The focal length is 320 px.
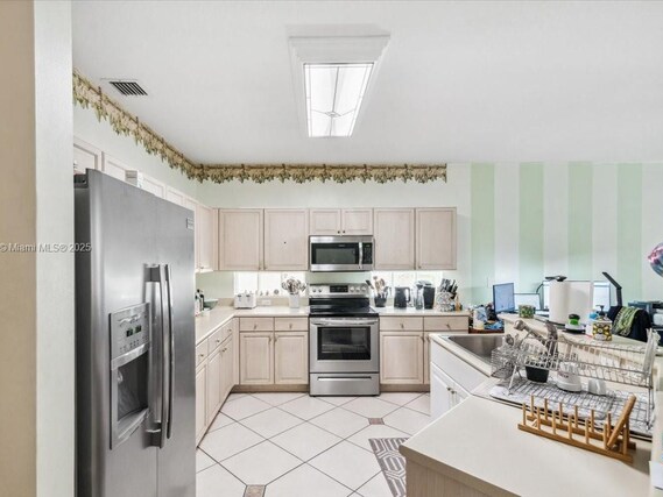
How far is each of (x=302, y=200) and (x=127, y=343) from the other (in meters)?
3.23

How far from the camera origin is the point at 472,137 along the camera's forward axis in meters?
3.24

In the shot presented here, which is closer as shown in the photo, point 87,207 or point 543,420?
point 87,207

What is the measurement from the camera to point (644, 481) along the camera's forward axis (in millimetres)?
981

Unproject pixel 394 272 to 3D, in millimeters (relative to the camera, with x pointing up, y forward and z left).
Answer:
(-321, 4259, -817)

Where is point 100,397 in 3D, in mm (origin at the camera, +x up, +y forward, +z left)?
(-465, 962, 721)

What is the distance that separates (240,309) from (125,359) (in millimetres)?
2888

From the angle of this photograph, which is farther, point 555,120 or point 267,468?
point 555,120

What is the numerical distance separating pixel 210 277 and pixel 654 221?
222 inches

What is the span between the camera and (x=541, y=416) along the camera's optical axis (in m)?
1.28

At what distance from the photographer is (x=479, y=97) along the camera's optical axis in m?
2.37

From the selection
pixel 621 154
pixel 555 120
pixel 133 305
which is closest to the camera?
pixel 133 305

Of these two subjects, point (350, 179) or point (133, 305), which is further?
point (350, 179)

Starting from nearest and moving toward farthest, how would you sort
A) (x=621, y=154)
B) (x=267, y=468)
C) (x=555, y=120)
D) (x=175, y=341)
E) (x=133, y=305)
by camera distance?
(x=133, y=305) < (x=175, y=341) < (x=267, y=468) < (x=555, y=120) < (x=621, y=154)

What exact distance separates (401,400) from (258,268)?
7.24 feet

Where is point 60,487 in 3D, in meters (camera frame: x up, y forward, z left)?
(-0.67, 0.86, 0.76)

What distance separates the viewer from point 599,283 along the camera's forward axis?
4.07 metres

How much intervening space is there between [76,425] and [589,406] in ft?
6.09

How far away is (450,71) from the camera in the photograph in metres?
2.02

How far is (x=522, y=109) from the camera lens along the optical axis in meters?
2.61

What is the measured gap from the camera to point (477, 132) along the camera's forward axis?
308 cm

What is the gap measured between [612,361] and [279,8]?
7.84 ft

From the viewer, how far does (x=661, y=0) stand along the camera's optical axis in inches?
58.6
